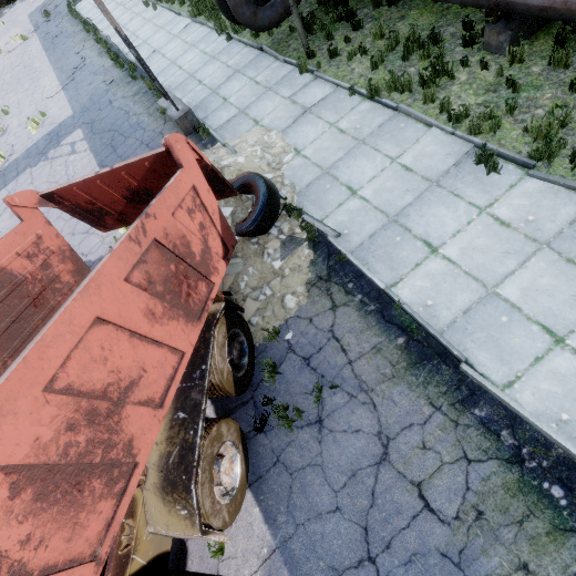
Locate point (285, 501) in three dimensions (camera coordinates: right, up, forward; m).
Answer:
(-0.05, -2.85, 4.92)

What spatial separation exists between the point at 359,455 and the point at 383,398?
2.66 feet

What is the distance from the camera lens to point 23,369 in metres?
2.27

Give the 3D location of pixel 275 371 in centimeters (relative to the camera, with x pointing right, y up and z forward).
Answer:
(-21, -127, 550)

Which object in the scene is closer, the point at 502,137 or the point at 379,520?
the point at 379,520

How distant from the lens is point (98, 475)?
272 centimetres

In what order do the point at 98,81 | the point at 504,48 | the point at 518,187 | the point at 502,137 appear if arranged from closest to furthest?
the point at 518,187 → the point at 502,137 → the point at 504,48 → the point at 98,81

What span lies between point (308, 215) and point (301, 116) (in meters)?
3.28

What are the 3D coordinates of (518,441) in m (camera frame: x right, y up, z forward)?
(2.68, -1.77, 4.33)

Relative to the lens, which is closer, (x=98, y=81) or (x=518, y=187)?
(x=518, y=187)

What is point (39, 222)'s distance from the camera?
5620 millimetres

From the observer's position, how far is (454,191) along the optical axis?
6.12 meters

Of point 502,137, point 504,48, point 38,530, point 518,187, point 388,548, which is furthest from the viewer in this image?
point 504,48

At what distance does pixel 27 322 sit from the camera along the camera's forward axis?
5.24 m

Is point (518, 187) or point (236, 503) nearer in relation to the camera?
point (236, 503)

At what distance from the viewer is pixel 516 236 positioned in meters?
5.39

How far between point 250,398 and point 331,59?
8.84 m

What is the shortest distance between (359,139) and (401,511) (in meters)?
6.64

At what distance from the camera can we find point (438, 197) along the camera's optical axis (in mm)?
6177

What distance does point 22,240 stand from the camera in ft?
17.5

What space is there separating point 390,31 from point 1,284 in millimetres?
9473

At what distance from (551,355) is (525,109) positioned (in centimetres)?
452

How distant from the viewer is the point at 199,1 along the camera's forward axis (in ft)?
46.1
